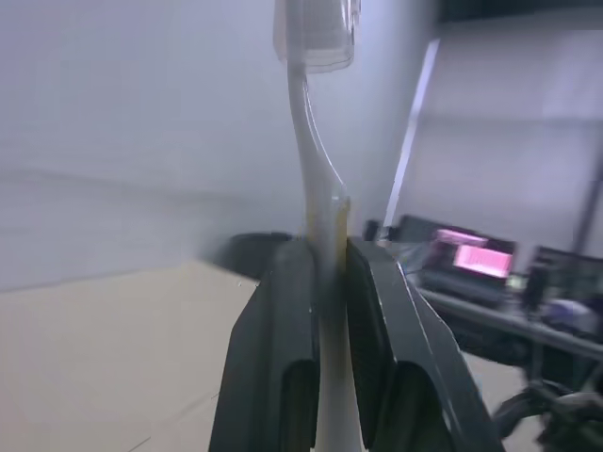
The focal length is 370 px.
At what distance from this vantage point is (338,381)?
0.089 metres

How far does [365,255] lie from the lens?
0.266 feet

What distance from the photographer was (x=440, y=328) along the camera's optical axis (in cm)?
6.6

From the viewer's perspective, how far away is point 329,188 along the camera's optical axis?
9.9 centimetres

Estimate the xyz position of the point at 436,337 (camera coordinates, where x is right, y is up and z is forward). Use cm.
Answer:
(2.3, -1.9, 6.4)

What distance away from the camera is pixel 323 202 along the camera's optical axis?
0.320ft

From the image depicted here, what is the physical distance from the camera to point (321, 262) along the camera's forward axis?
0.087m

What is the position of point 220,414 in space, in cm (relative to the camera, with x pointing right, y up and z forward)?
(-1.3, -3.0, 5.9)

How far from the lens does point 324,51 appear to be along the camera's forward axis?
0.378ft

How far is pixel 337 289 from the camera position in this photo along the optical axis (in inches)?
3.31

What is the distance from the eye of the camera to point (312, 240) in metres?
0.090
